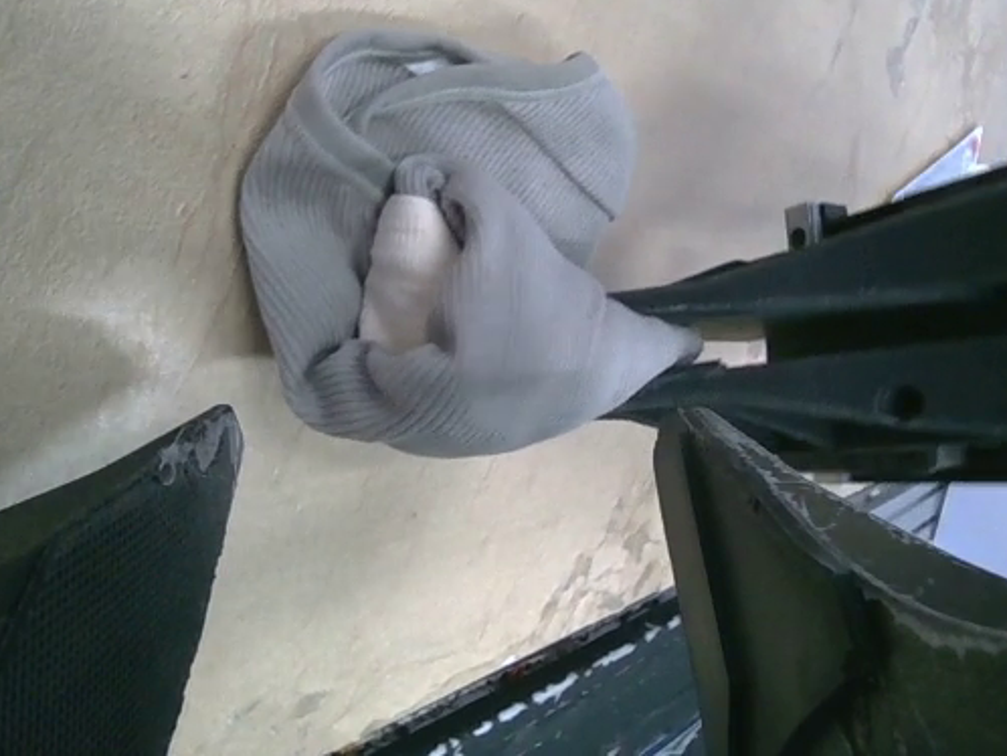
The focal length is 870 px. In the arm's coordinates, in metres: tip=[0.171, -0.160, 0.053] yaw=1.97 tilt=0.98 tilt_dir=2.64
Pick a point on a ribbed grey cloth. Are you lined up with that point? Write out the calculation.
Ribbed grey cloth: at (437, 120)
Where the gripper would land if it went straight down: (396, 397)
Error right in the image ≈ 0.033 m
Error up in the image ≈ 0.047 m
Image right, in the arm's axes = (cos(yaw), sin(yaw)) = (cos(1.97), sin(1.97)) = (-0.389, 0.921)
Image up, in the arm's axes = (-sin(yaw), cos(yaw)) = (-0.921, -0.389)
Move = error right * image right + error up * image up = 0.033 * (-0.389, 0.921) + 0.047 * (-0.921, -0.389) = (-0.056, 0.012) m
Goal = tip + move = (0.171, -0.160) + (-0.056, 0.012) = (0.115, -0.148) m
Length of the move = sqrt((-0.056)^2 + 0.012^2) = 0.057 m
Lined up (within 0.02 m)? 0.057 >= 0.02, so no
